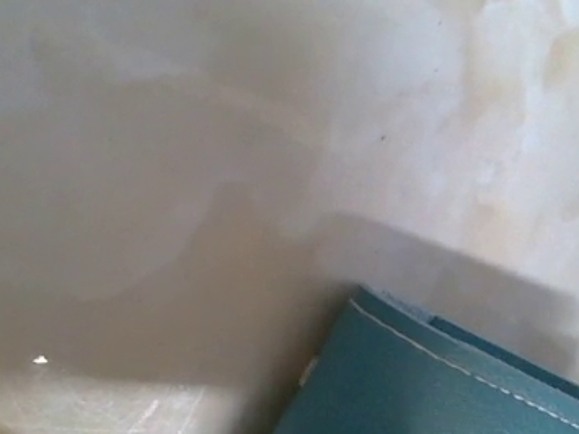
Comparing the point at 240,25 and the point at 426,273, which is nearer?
the point at 240,25

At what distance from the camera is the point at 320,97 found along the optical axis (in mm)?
84

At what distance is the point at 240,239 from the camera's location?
0.085m

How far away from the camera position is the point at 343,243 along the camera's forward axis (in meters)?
0.096

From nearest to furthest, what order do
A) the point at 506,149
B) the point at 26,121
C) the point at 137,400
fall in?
the point at 26,121
the point at 137,400
the point at 506,149

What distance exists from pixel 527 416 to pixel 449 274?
0.083 feet

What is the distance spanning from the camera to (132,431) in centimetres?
8.7

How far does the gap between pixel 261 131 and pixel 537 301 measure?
75mm

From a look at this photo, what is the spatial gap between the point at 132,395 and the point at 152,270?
1.9 centimetres

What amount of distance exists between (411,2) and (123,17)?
3.9 cm

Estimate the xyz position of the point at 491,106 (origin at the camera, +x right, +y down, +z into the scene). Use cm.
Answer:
(3.0, -1.7, 10.2)

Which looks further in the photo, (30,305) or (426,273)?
(426,273)

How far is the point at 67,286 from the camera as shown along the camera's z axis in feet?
0.243

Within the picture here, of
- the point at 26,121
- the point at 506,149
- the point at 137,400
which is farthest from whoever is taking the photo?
the point at 506,149

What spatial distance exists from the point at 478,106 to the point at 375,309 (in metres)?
0.034

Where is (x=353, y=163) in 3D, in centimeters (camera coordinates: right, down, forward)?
(0.9, -0.7, 9.1)

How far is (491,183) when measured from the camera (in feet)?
0.355

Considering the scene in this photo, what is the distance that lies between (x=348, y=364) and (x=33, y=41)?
0.192ft

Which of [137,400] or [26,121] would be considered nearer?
[26,121]

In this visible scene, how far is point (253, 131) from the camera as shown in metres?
0.081

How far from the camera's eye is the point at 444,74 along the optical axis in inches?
3.71

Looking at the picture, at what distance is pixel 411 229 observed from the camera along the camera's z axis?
10.2cm

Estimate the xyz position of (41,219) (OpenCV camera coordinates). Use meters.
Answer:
(-0.028, 0.000, 0.070)
